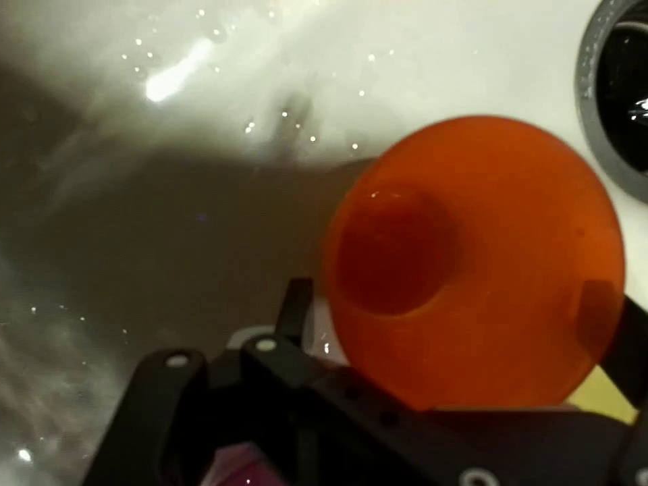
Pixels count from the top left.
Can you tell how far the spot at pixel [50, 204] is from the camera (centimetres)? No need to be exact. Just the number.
18
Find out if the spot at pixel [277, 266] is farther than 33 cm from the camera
no
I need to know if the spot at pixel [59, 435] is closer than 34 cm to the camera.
yes
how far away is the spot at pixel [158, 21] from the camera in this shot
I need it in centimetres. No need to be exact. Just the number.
18
